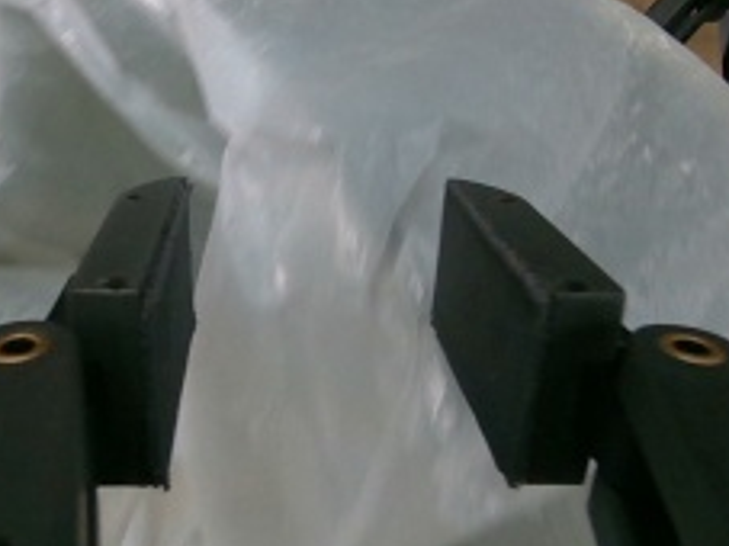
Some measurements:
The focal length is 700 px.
Is pixel (547, 36) at a shallower depth than pixel (531, 425)? (Y/N)

N.

How much distance separates the camera from pixel (149, 14)? Measure in inches.

5.6 inches.

Tell me the depth offset from pixel (499, 1) to pixel (701, 33). Measure in inches.

9.9 inches.

